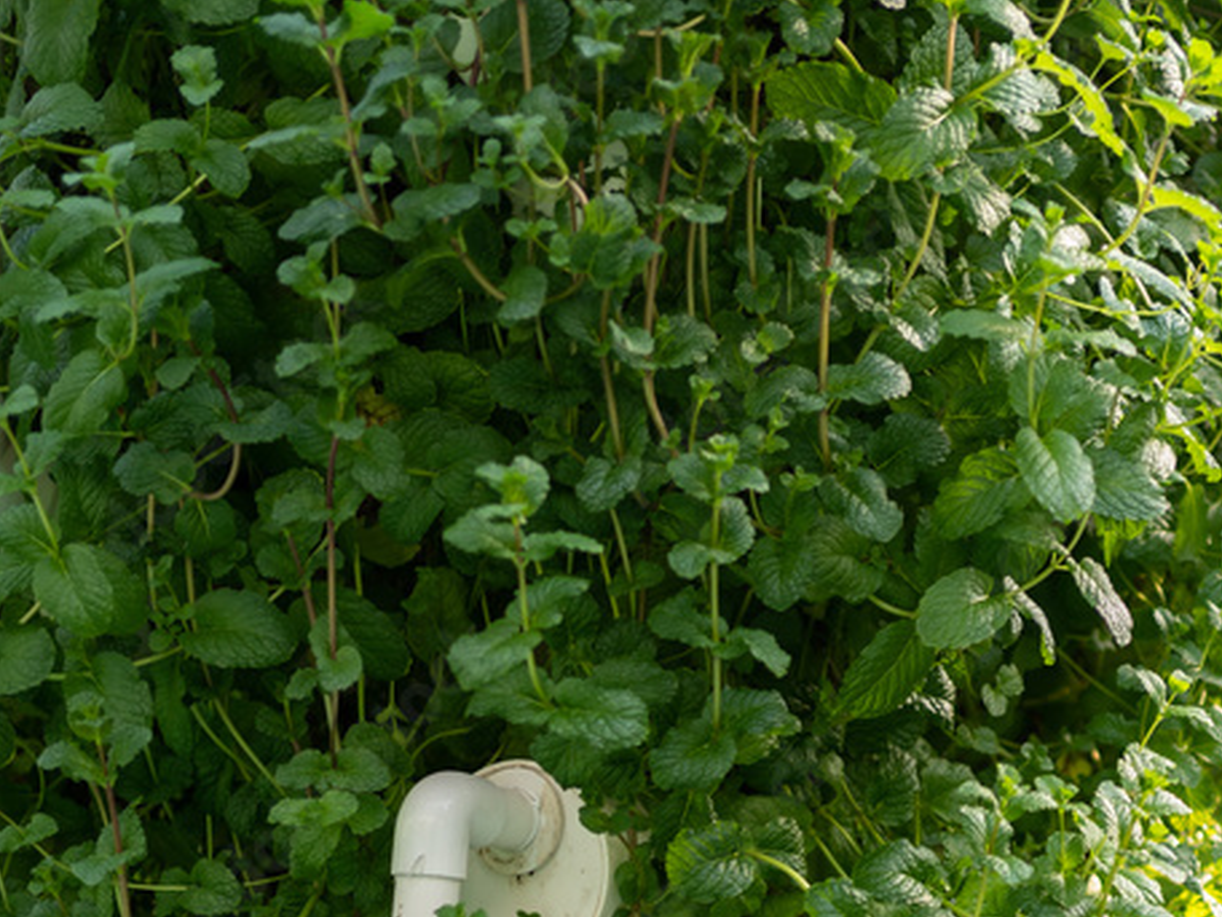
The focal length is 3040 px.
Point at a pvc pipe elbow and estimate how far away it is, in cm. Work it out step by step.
Position in the image: (478, 821)
Edge pixels: (392, 843), (561, 803)
Size in the image = √((561 - 392)² + (843 - 803)²) = 174 px
Real size ≈ 7.4 cm
Depth = focal length · real size / size in the image = 3040 · 7.4 / 174 = 129.3 cm
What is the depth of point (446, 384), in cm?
130.8
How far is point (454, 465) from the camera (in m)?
1.293
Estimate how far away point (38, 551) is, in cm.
125.2
